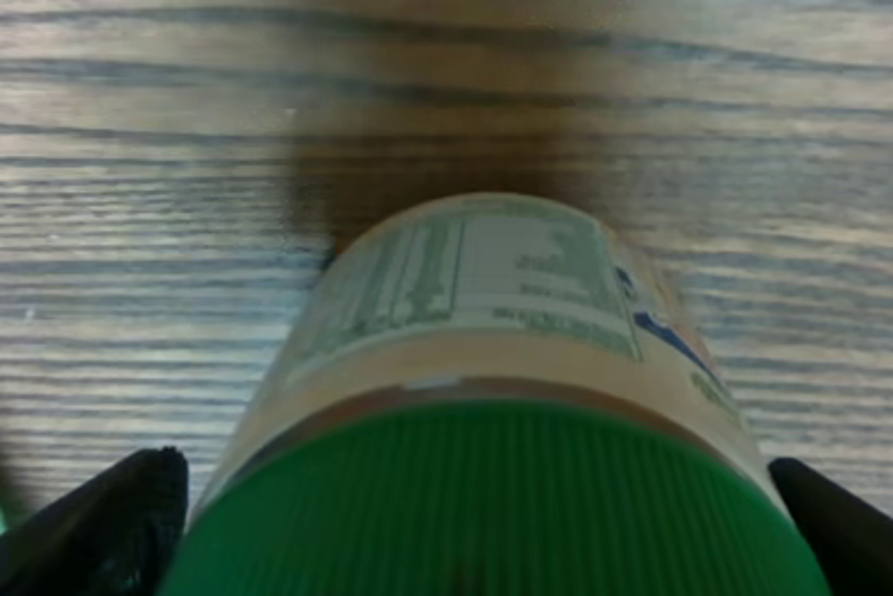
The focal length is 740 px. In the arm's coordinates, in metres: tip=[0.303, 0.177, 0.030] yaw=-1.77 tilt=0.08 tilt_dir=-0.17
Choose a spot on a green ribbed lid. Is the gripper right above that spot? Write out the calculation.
Green ribbed lid: at (468, 517)
Spot straight below the gripper: (474, 348)
Gap right in the picture ≈ 0.000 m
Gap up in the picture ≈ 0.025 m (as if seen from straight overhead; perspective puts the point's pixel below the landing spot)
Picture right, in the arm's axes = (cos(yaw), sin(yaw)) = (cos(-1.77), sin(-1.77)) = (-0.198, -0.980)
Picture up, in the arm's axes = (-sin(yaw), cos(yaw)) = (0.980, -0.198)
Move = gap right * picture right + gap up * picture up = 0.000 * (-0.198, -0.980) + 0.025 * (0.980, -0.198) = (0.025, -0.005) m
Goal = tip + move = (0.303, 0.177) + (0.025, -0.005) = (0.328, 0.172) m
Length of the move = sqrt(0.025^2 + (-0.005)^2) = 0.025 m
Lined up (within 0.02 m)? 0.025 >= 0.02, so no
